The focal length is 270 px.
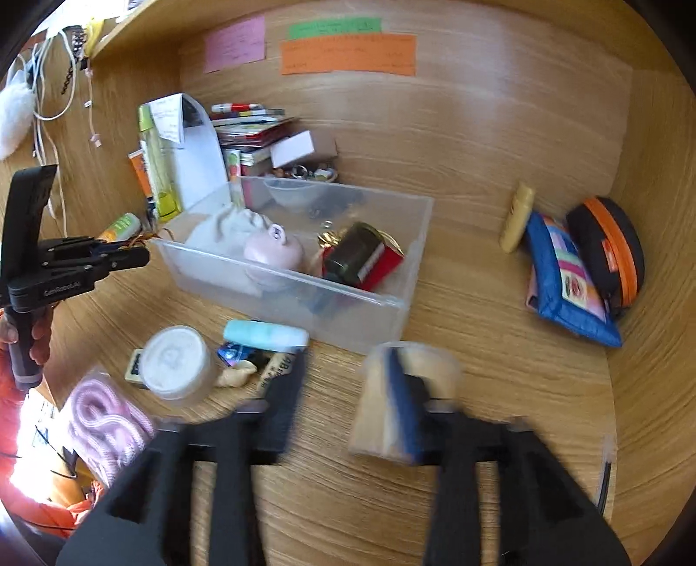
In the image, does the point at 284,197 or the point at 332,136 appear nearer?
the point at 284,197

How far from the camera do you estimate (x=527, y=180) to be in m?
0.285

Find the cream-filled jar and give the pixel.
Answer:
(373, 412)

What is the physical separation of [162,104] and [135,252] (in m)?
0.244

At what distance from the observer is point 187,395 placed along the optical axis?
165 millimetres

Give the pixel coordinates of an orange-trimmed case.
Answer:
[609,257]

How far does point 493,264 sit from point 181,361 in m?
0.355

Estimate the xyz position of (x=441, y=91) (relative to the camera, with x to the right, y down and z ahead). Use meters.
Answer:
(0.128, -0.257, 0.263)

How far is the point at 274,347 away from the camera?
0.660 ft

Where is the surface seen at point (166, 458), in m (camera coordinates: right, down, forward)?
(-0.048, 0.045, 0.050)

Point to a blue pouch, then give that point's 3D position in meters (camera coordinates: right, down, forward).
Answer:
(566, 279), at (0.216, -0.010, 0.194)

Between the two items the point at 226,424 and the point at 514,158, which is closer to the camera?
the point at 226,424

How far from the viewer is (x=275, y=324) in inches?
8.39

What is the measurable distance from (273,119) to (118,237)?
32.0 centimetres

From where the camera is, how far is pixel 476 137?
0.285m

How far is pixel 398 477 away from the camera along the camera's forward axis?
143 mm

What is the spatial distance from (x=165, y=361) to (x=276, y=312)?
0.334 feet

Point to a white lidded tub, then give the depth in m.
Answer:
(174, 363), 0.171 m

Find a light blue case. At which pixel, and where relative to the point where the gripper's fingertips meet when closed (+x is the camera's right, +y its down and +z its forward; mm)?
(266, 335), offset (-62, 0, 75)

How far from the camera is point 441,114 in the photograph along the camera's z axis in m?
0.285

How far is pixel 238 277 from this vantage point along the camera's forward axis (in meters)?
0.202

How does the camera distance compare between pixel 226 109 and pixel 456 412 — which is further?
pixel 226 109
